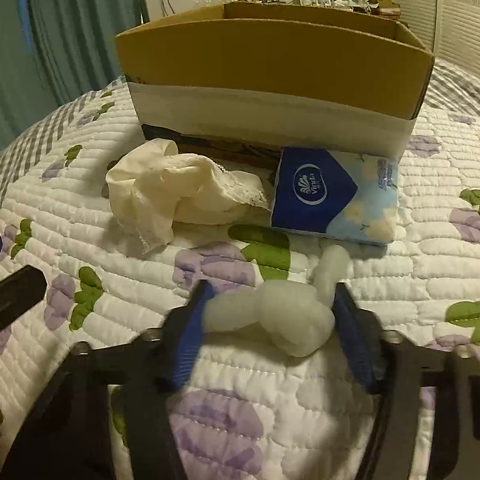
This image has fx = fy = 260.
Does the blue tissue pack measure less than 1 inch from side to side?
no
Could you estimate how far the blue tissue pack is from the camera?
5 inches
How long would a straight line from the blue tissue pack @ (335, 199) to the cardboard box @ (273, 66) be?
3 inches
